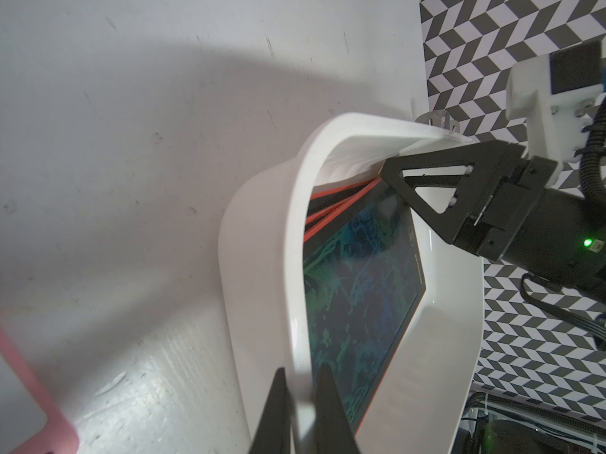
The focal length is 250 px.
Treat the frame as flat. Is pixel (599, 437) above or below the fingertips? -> Below.
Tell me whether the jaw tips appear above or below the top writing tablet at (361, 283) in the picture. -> Below.
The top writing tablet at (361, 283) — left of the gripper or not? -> No.
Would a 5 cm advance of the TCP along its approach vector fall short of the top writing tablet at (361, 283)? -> Yes.
